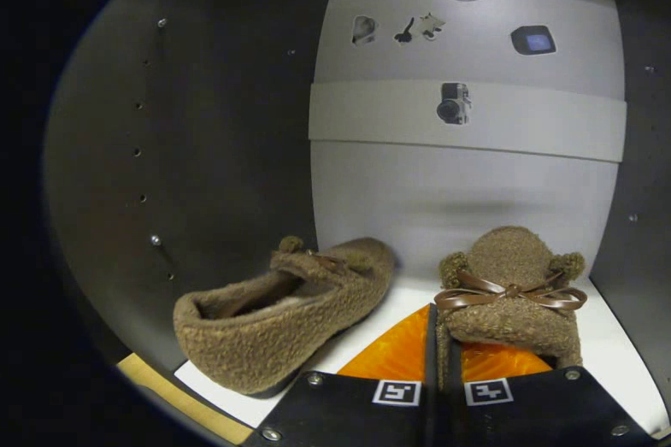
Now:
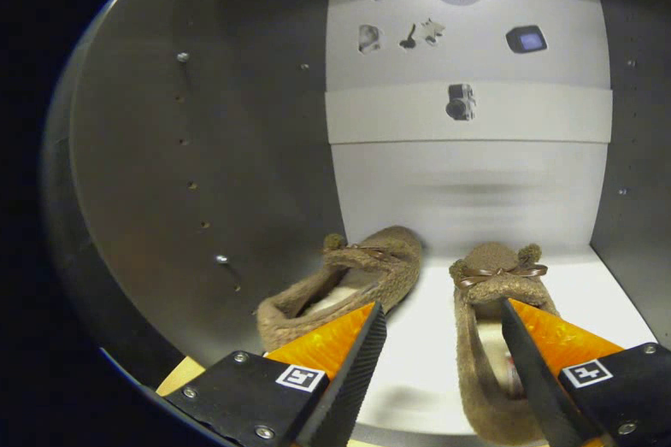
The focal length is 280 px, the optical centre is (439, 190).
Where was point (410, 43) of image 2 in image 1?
[406, 36]
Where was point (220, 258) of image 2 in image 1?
[154, 239]
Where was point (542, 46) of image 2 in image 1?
[550, 48]
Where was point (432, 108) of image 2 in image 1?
[422, 108]
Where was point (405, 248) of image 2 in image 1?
[368, 262]
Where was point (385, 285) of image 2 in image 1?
[331, 302]
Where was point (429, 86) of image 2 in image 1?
[421, 84]
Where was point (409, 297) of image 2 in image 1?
[369, 318]
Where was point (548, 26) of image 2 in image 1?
[558, 28]
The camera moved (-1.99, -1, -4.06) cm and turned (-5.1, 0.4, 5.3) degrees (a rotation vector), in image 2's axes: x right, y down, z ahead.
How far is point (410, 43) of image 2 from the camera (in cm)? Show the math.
Match in image 1: (406, 36)
Lens distortion: too large to triangulate
Estimated depth ≈ 27.4 cm
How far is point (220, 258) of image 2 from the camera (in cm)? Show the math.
Match in image 1: (154, 239)
Lens distortion: too large to triangulate
Estimated depth ≈ 14.4 cm
